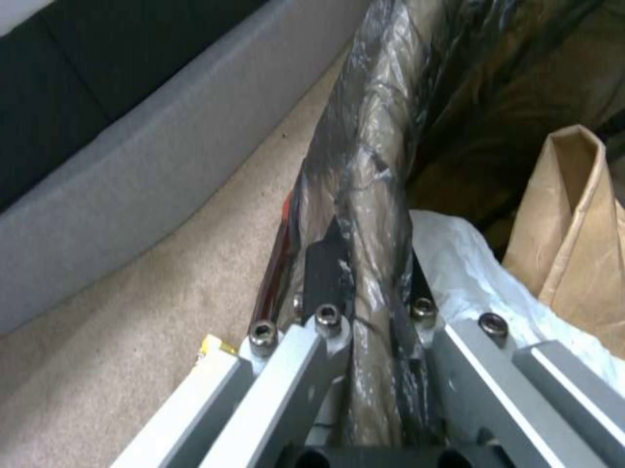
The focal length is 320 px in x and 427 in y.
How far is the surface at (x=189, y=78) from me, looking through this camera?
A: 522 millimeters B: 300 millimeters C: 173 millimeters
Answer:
A: 522 millimeters
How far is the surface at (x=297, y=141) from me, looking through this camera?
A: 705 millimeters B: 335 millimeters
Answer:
A: 705 millimeters
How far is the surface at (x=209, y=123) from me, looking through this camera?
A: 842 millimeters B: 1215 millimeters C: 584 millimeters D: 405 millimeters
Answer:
C: 584 millimeters
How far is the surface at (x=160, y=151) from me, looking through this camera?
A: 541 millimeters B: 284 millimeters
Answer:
A: 541 millimeters
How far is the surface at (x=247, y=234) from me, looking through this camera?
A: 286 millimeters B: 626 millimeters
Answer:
B: 626 millimeters
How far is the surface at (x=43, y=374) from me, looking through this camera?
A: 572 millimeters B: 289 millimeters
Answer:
A: 572 millimeters
